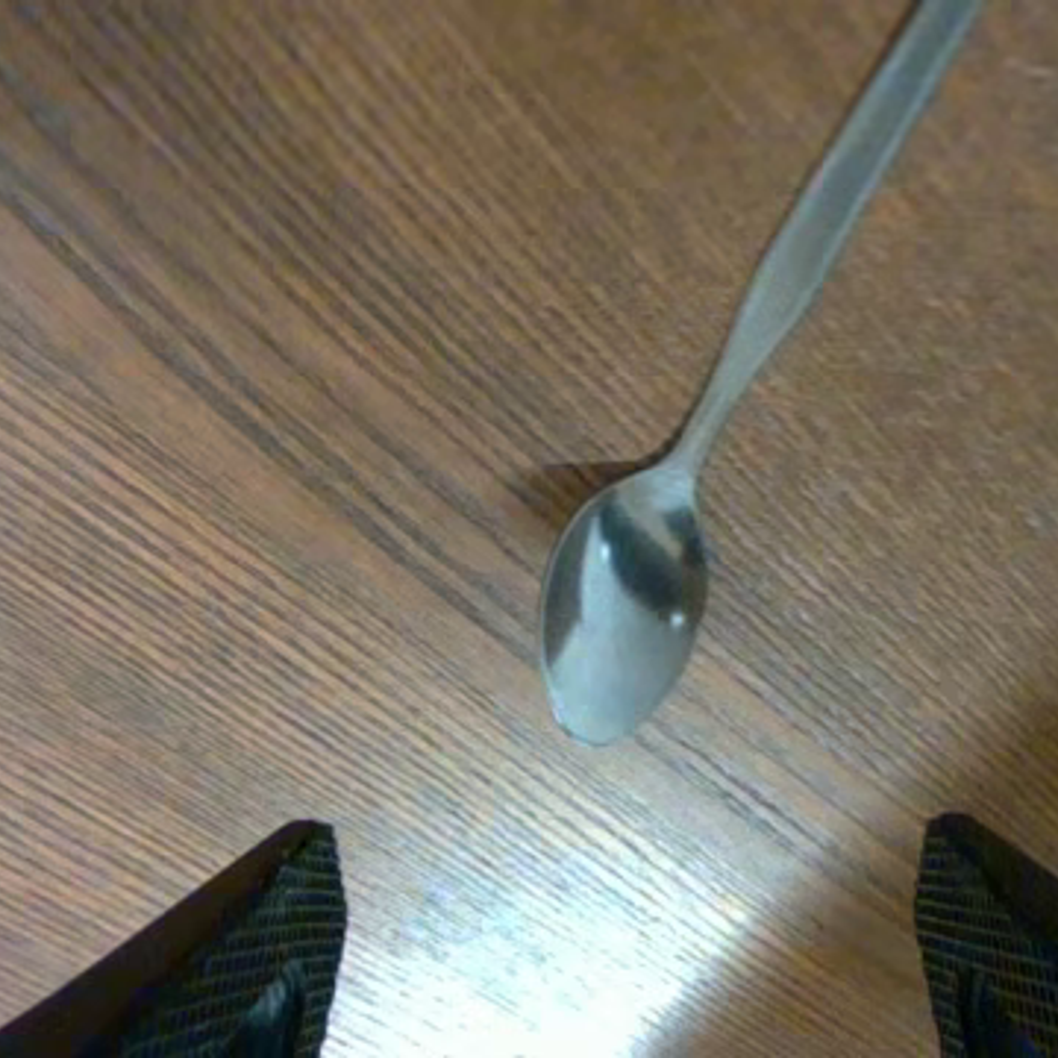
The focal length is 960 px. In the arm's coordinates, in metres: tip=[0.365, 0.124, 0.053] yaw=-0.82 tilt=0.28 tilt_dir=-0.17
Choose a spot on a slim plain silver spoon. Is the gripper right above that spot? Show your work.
Slim plain silver spoon: pixel (624, 577)
Where the gripper would land: (557, 664)
Error right in the picture ≈ 0.009 m
Error up in the picture ≈ 0.013 m
Picture right, in the arm's axes = (cos(yaw), sin(yaw)) = (cos(-0.82), sin(-0.82)) = (0.682, -0.731)
Picture up, in the arm's axes = (-sin(yaw), cos(yaw)) = (0.731, 0.682)
Move = error right × picture right + error up × picture up = 0.009 × (0.682, -0.731) + 0.013 × (0.731, 0.682) = (0.016, 0.002) m
Target = tip + move = (0.365, 0.124) + (0.016, 0.002) = (0.381, 0.126) m
Distance to move = √(0.016² + 0.002²) = 0.016 m
Lined up (within 0.02 m)? 0.016 < 0.02, so yes
